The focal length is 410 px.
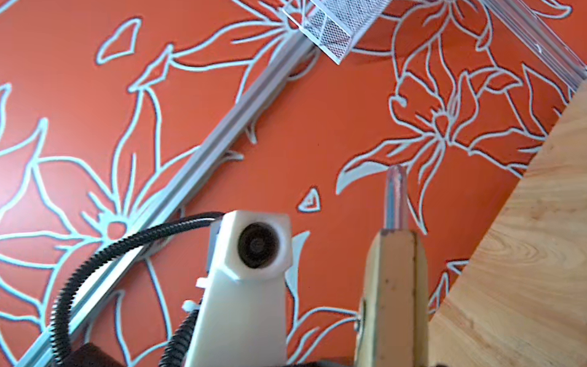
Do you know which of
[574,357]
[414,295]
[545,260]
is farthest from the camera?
[545,260]

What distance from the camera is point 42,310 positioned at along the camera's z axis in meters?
0.70

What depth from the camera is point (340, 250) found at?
0.69 m

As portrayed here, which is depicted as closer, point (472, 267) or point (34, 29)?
point (472, 267)

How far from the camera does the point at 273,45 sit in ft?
2.30

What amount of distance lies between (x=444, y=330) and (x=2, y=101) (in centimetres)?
70.7

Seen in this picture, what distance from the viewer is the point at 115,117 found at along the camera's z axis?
0.70 meters

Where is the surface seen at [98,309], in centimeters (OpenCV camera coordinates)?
(-26.7, 16.7, 69.7)

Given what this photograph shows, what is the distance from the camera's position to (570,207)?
0.46m

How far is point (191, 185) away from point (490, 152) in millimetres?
502

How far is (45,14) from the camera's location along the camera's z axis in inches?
27.68

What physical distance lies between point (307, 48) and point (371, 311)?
25.21 inches

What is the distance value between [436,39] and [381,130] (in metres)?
0.19

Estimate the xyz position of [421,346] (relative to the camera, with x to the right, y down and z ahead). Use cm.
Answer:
(2.6, 3.1, 8.2)

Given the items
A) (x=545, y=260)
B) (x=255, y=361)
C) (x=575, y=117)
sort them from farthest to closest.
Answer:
(x=575, y=117) → (x=545, y=260) → (x=255, y=361)

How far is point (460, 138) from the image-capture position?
692 millimetres

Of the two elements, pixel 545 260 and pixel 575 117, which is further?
pixel 575 117

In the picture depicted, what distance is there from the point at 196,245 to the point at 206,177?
0.10 meters

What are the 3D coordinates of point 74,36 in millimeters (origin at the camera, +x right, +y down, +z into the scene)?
(-314, -210, 703)

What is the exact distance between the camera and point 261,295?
0.23m

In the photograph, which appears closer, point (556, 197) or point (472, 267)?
point (556, 197)

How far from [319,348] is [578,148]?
1.634 ft

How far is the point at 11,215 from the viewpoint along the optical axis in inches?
27.67
